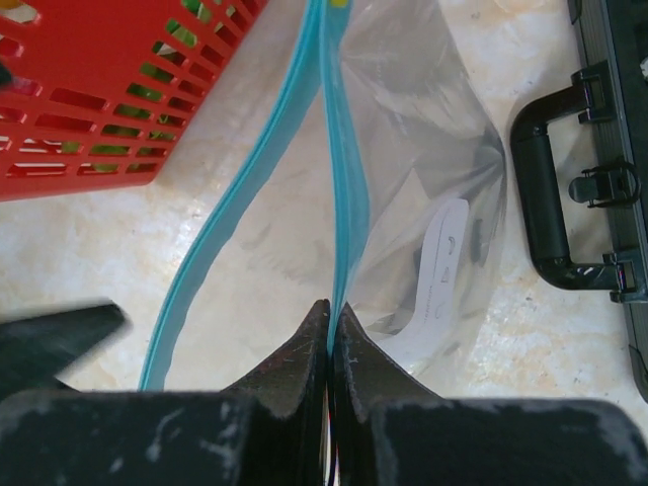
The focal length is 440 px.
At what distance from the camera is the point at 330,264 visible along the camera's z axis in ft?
1.185

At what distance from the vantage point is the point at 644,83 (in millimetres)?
262

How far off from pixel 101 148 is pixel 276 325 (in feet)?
0.616

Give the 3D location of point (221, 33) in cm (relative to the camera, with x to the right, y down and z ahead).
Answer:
(-7.5, -15.3, 32.3)

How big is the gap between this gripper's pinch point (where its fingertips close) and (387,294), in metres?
0.197

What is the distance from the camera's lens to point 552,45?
1.043 ft

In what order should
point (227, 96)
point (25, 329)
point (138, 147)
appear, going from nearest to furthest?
1. point (25, 329)
2. point (138, 147)
3. point (227, 96)

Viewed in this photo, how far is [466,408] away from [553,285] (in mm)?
325

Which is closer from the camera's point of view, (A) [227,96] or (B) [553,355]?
(B) [553,355]

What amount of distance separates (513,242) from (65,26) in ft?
1.012

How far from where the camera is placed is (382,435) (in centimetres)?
3.3

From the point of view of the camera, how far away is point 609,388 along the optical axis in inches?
12.77

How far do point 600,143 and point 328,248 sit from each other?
21.3 centimetres

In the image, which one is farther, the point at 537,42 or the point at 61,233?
the point at 61,233

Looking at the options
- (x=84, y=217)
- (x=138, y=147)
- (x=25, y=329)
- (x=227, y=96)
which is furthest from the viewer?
(x=84, y=217)

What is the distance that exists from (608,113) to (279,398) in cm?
29.4

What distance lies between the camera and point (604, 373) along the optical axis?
1.063 ft

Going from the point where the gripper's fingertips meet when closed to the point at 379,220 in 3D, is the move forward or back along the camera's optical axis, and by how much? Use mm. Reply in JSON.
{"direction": "forward", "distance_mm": 194}

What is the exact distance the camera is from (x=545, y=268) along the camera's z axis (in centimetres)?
31.4

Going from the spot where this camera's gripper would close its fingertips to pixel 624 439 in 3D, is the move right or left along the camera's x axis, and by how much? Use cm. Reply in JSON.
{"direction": "right", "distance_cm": 1.9}

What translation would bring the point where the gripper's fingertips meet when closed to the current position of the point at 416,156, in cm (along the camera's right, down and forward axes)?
(6.9, -8.8, 18.6)

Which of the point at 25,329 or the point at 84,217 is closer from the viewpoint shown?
the point at 25,329

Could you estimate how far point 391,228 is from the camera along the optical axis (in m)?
0.338

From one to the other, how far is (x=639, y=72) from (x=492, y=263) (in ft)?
0.509

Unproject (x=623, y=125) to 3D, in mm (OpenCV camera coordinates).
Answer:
(188, -74, 265)

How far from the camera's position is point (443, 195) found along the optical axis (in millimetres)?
328

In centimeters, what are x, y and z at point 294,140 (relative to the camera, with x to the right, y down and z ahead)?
(-2.4, -8.4, 36.0)
